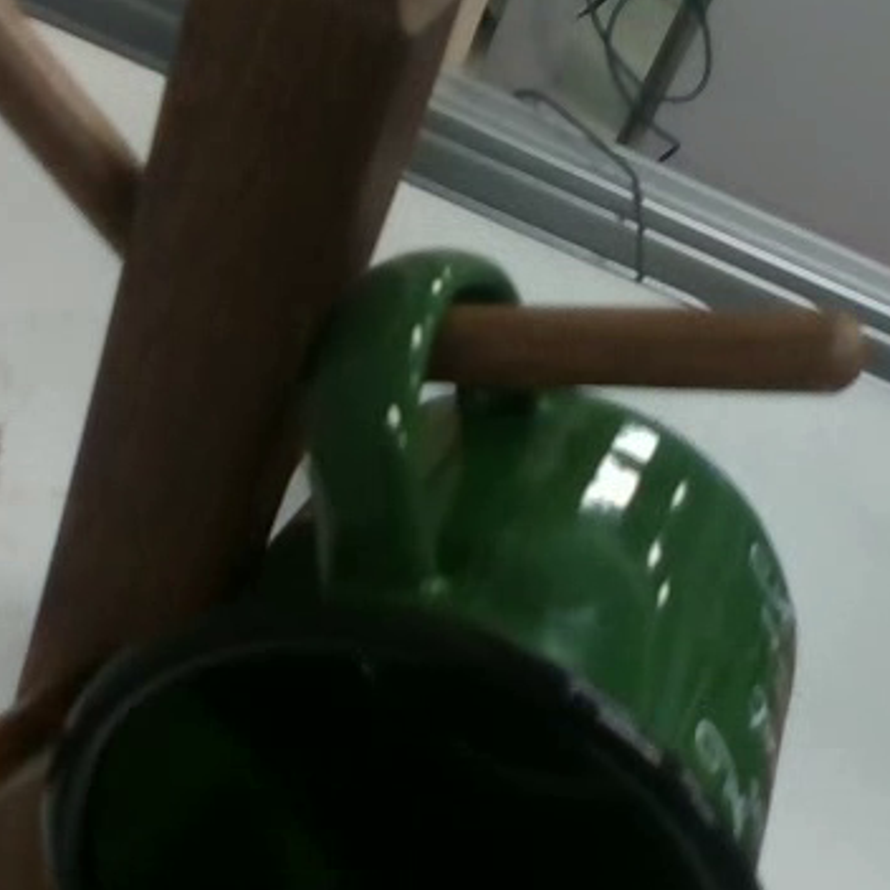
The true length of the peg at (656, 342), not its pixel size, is 48 mm.
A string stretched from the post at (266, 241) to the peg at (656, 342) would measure 45 mm.
